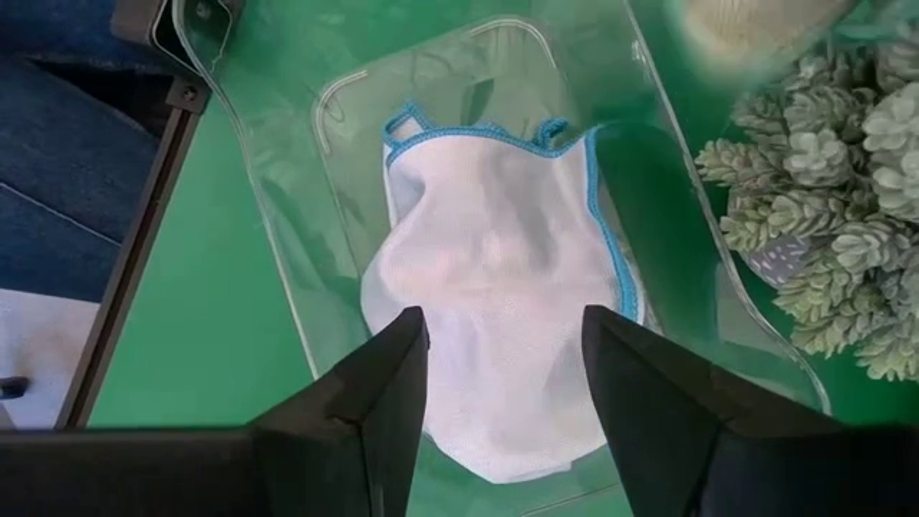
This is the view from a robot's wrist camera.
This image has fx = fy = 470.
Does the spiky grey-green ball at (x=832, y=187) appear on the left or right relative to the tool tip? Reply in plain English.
right
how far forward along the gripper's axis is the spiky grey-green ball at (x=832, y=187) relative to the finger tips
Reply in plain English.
6 cm more.
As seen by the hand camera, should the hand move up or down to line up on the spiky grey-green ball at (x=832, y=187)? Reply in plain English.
Shift up, then it points at the spiky grey-green ball at (x=832, y=187).
